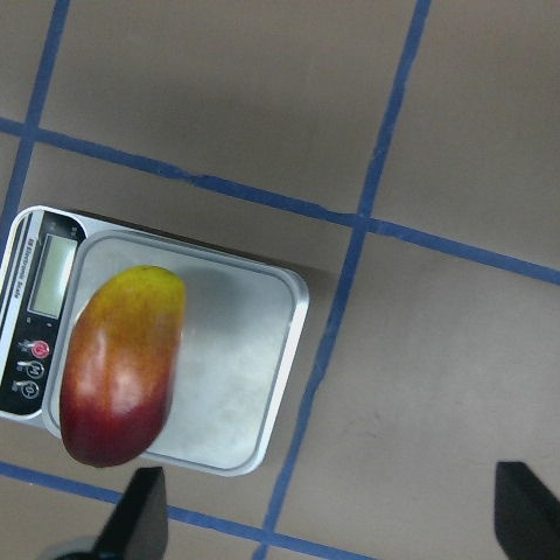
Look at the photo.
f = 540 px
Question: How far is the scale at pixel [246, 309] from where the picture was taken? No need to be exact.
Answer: 0.35 m

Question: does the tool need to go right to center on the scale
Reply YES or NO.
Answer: NO

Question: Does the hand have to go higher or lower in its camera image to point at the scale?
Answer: Up

